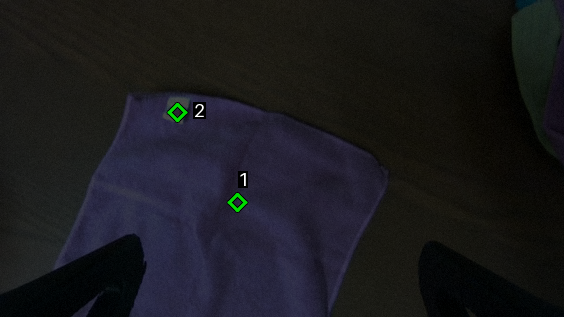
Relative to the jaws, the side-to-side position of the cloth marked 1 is 4.5 centimeters to the left.
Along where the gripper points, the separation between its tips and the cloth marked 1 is 17.8 centimeters.
